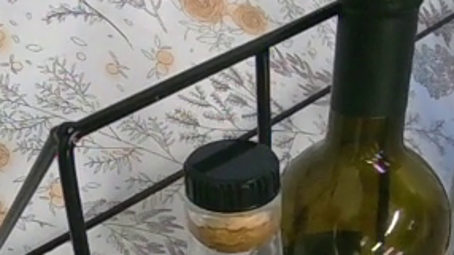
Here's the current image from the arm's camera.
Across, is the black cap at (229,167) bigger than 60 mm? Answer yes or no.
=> No
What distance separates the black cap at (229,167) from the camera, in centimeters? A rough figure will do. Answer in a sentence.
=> In camera coordinates, the black cap at (229,167) has a depth of 20 cm.
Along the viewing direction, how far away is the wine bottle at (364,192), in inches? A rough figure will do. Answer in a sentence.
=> The wine bottle at (364,192) sits 10 in from the camera.
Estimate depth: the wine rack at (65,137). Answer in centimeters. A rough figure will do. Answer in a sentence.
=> Along the camera's viewing axis, the wine rack at (65,137) is 19 cm out.
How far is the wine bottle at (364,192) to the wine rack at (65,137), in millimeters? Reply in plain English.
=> Straight-line distance, the wine bottle at (364,192) to the wine rack at (65,137): 133 mm.
